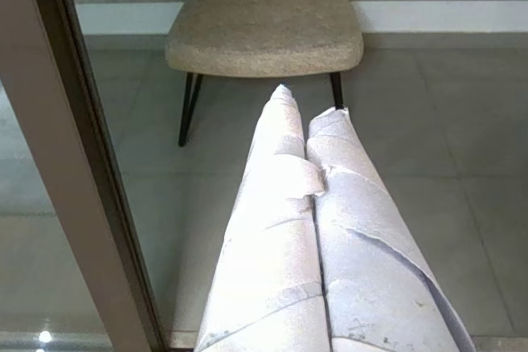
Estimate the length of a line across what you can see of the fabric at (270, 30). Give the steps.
True size ≈ 60.9 cm
Endpoints: (169, 32), (360, 29)
Apparent size = √((360 - 169)² + (32 - 29)²) = 191 px
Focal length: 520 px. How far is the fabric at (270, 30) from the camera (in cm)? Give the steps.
Depth = focal length · true size / apparent size = 520 · 60.9 / 191 = 165.8 cm
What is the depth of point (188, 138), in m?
1.900
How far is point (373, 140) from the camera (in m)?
1.838
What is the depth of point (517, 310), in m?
1.373
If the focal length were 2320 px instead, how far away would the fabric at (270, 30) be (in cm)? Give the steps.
Depth = focal length · true size / apparent size = 2320 · 60.9 / 191 = 739.7 cm
